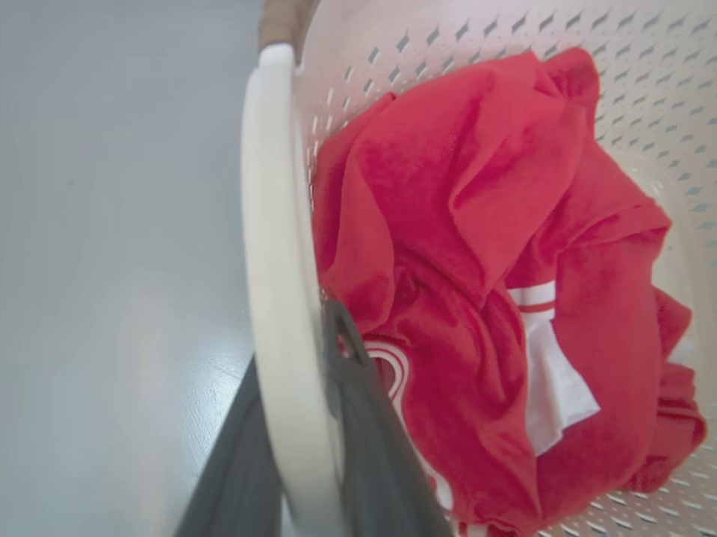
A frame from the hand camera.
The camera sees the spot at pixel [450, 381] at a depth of 154 millimeters.
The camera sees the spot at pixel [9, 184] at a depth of 181 millimeters.
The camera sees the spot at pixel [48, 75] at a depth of 191 millimeters.
